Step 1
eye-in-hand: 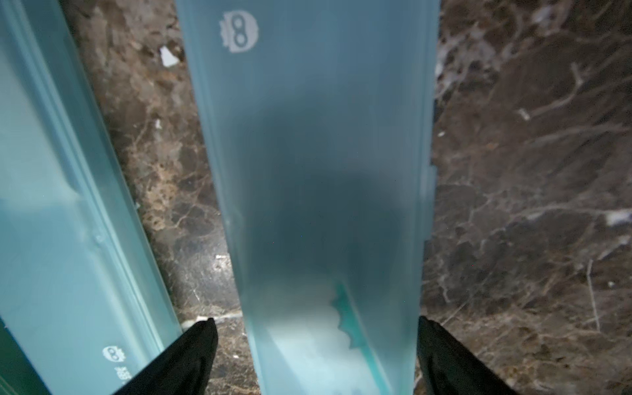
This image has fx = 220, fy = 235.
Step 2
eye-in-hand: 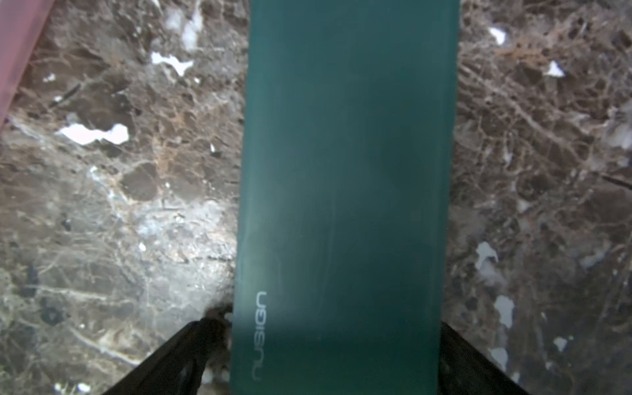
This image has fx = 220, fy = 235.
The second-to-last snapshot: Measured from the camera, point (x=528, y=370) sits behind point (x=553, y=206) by 26 mm.
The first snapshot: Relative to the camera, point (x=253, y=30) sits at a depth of 77 mm.
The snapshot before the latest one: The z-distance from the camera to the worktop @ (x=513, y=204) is 90 mm.
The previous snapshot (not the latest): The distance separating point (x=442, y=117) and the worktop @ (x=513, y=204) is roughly 46 mm.
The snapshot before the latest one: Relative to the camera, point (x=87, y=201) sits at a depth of 95 mm.
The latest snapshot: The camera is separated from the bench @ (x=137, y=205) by 99 mm.
